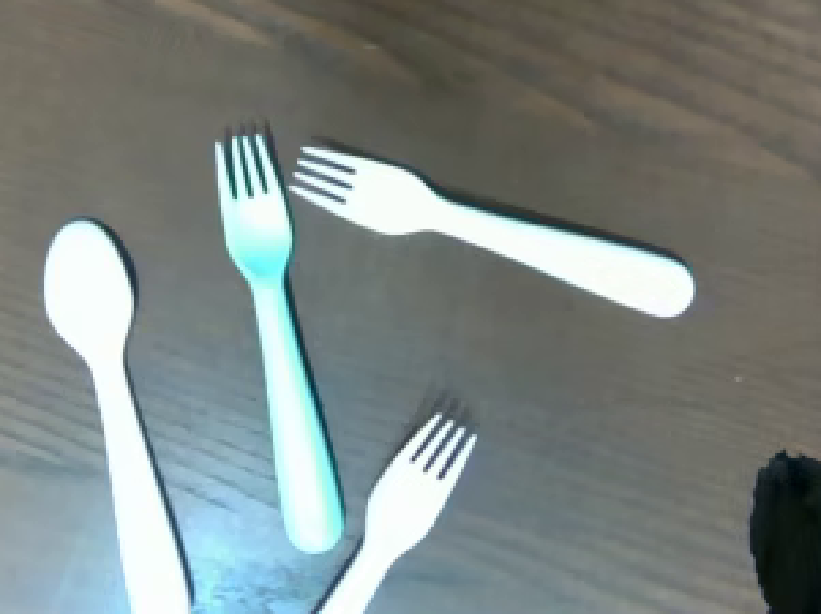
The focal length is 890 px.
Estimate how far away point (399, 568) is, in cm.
33.7
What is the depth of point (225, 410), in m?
0.345
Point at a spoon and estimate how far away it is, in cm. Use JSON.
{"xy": [88, 287], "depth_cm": 34.8}
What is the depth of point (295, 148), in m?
0.355
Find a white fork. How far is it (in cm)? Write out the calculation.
Pixel: (372, 192)
Edges: (295, 171), (694, 292)
Apparent size = √((694 − 295)² + (292 − 171)²) = 417 px
Actual size ≈ 16.3 cm
Distance from the camera = focal length × actual size / apparent size = 890 × 16.3 / 417 = 34.8 cm
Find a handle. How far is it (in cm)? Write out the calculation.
Pixel: (312, 508)
Edges: (279, 281), (318, 551)
Apparent size = √((318 − 279)² + (551 − 281)²) = 273 px
Actual size ≈ 10.3 cm
Distance from the camera = focal length × actual size / apparent size = 890 × 10.3 / 273 = 33.6 cm
